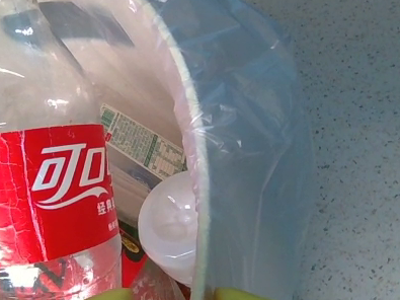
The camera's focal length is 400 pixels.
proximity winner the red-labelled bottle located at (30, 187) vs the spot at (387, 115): The red-labelled bottle located at (30, 187)
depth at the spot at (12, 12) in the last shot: 6 inches
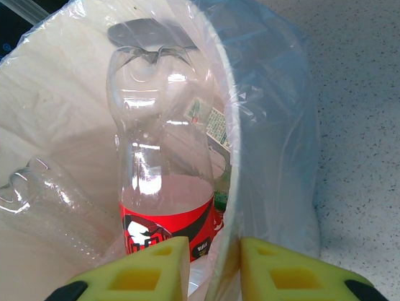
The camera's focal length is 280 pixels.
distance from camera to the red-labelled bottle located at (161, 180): 8 inches
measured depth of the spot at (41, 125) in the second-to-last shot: 5 inches
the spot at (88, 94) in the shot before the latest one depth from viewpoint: 6 inches
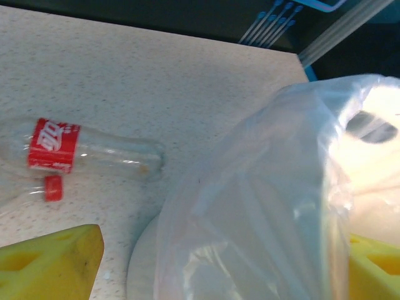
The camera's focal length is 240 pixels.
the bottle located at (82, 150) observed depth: 11 inches
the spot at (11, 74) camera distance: 13 inches
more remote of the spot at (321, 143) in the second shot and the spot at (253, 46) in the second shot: The spot at (321, 143) in the second shot
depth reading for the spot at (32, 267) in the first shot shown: 5 inches
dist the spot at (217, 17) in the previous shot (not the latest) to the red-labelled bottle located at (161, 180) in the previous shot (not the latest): 5 inches
